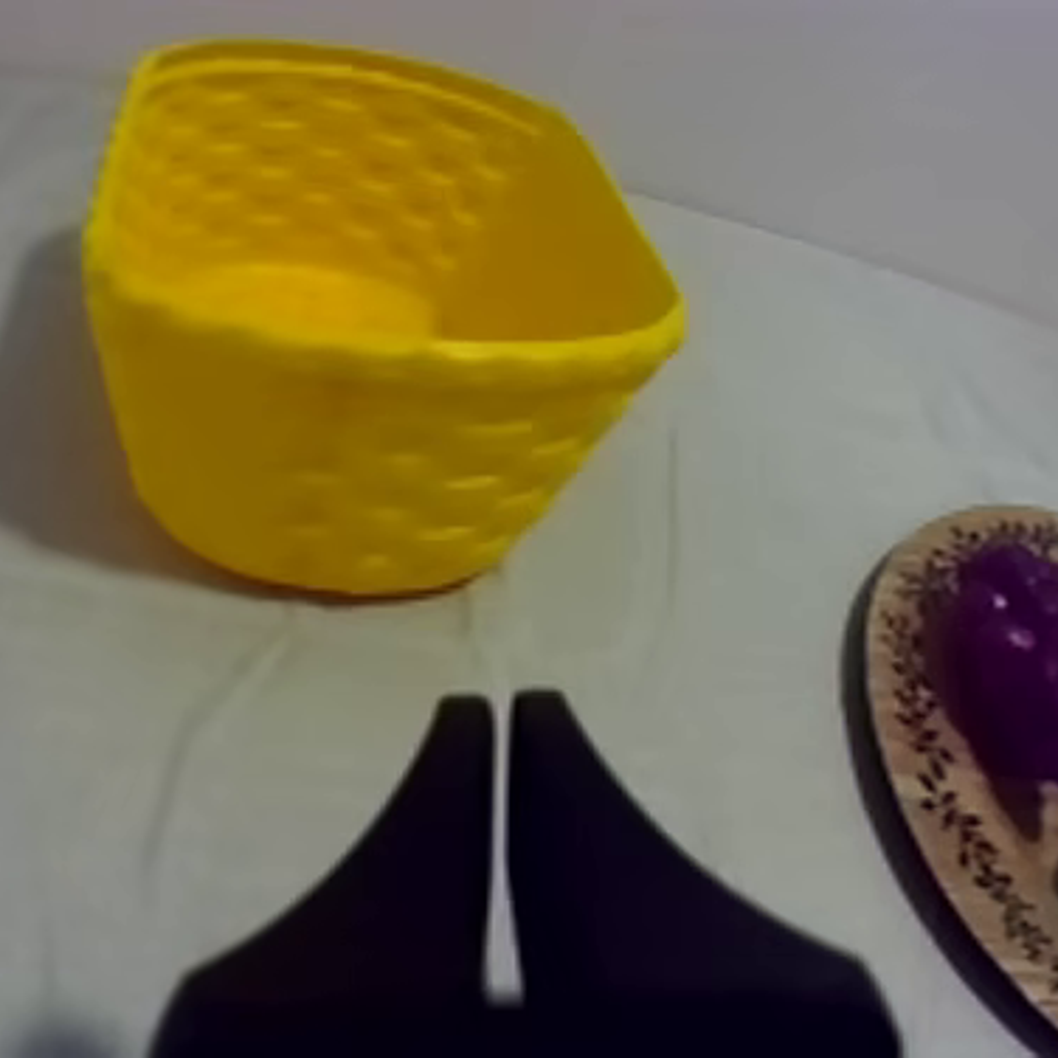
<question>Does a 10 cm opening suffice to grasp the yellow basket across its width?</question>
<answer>no</answer>
